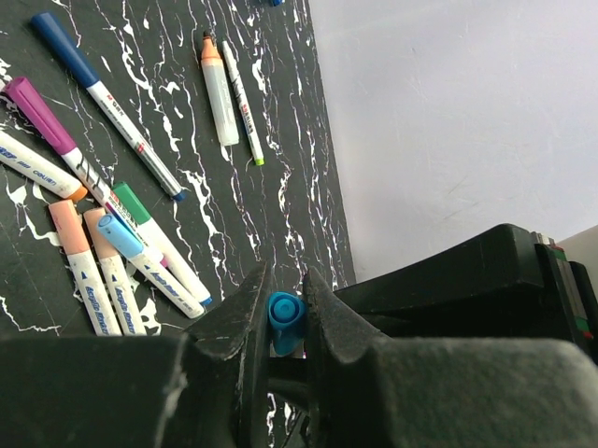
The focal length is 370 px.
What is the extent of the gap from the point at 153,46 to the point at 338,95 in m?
0.445

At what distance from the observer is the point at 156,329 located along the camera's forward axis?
0.264 metres

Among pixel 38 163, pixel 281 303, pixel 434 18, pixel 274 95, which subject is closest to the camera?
pixel 281 303

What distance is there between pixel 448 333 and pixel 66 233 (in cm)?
19.9

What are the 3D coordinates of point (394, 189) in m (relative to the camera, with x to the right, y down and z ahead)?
(0.192, -0.070, 0.686)

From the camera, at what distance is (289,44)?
1.715 feet

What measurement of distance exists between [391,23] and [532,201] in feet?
1.251

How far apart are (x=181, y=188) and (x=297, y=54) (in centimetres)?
35.9

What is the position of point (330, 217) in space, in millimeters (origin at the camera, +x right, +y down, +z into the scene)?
(65, -15, 628)

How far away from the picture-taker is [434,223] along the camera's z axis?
2.234ft

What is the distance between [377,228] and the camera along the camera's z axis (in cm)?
72.0

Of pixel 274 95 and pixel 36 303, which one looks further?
pixel 274 95

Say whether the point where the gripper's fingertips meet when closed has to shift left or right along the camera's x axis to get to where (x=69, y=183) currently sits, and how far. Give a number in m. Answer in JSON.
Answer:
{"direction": "left", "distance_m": 0.122}

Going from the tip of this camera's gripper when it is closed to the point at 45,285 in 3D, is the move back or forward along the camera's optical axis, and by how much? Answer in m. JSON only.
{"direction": "forward", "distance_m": 0.047}

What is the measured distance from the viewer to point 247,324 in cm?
8.5

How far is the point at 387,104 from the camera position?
25.45 inches

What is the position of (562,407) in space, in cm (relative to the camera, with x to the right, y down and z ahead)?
(2.2, 1.5, 3.0)

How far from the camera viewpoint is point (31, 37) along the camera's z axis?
199mm

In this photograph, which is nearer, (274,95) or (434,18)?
(274,95)

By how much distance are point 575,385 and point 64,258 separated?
0.234 meters

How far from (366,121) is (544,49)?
28.4 cm

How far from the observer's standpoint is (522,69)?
56.3 centimetres

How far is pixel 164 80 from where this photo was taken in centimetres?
29.1

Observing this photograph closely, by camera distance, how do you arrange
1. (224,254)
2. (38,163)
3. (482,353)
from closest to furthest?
(482,353)
(38,163)
(224,254)

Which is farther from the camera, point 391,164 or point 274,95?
point 391,164

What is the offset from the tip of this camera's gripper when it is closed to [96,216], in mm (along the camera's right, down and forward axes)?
(-114, -25, 66)

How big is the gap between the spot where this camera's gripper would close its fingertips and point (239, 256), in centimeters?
22.6
